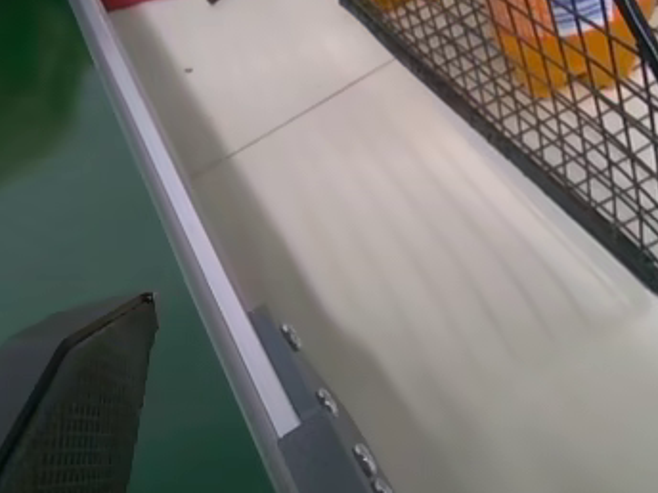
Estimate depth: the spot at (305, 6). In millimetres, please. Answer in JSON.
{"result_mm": 415}
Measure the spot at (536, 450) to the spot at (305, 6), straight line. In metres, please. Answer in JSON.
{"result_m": 0.286}
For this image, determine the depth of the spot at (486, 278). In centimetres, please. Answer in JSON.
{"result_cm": 25.7}
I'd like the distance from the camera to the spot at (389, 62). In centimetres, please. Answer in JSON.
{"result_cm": 35.7}
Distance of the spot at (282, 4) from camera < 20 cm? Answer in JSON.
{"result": false}
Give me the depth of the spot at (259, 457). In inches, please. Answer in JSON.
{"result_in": 6.2}
